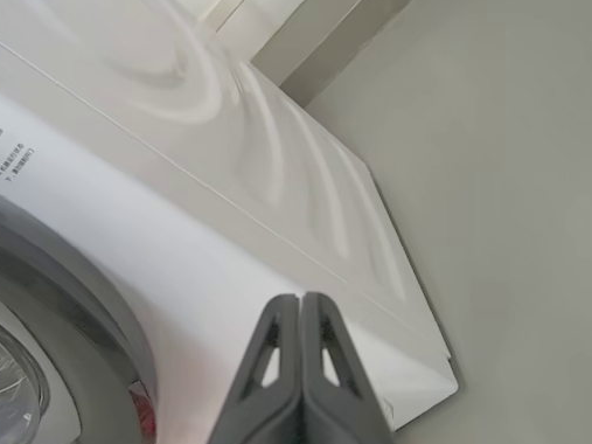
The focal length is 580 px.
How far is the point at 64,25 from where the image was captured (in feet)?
1.45

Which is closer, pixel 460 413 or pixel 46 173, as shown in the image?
pixel 46 173

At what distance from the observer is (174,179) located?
0.41m

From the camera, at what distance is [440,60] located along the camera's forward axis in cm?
91.7

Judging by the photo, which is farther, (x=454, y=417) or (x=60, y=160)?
(x=454, y=417)

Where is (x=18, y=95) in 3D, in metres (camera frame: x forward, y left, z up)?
(0.342, 0.169, 0.077)

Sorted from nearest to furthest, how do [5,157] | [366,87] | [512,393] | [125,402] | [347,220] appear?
[5,157] → [125,402] → [512,393] → [347,220] → [366,87]

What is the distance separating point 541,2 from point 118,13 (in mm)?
593

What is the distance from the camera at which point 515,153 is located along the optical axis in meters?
0.70

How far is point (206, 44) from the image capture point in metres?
0.68

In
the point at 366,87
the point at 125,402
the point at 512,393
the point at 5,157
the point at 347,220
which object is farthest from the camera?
the point at 366,87

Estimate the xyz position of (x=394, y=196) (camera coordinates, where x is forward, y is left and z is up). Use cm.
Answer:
(82.8, -14.2, 3.6)

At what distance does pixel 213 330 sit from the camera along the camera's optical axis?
46.5 cm

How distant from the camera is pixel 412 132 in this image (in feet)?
2.87

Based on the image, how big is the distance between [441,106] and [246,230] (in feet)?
1.69

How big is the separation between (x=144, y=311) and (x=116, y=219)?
90 millimetres

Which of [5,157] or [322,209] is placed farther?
[322,209]

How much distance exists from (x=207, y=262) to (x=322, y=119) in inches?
28.76

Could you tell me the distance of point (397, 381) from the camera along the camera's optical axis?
21.20 inches

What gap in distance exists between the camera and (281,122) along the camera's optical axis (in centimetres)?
69.9

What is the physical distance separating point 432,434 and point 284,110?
418 millimetres

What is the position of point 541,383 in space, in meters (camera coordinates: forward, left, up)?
(0.527, -0.224, -0.148)

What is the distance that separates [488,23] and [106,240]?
717mm
